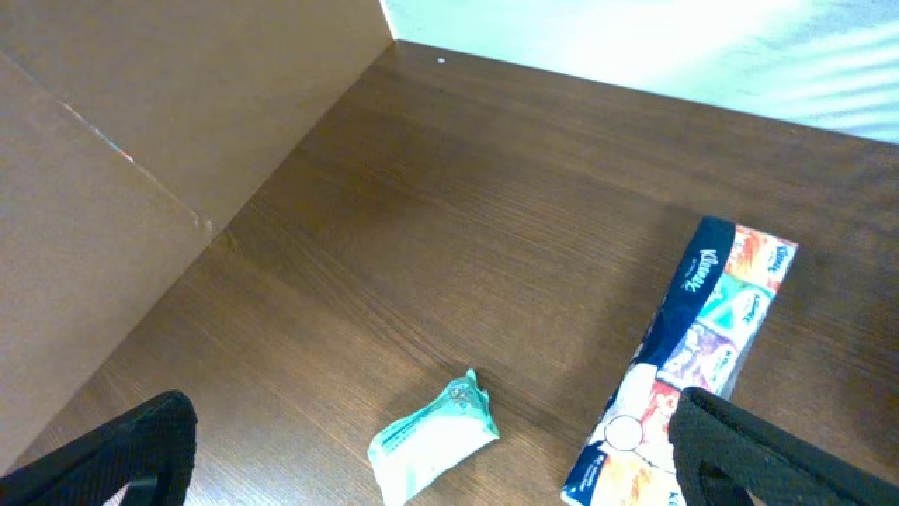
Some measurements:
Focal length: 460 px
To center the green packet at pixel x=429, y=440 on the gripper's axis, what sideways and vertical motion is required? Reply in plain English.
1.7 centimetres left and 22.8 centimetres down to line up with the green packet at pixel x=429, y=440.
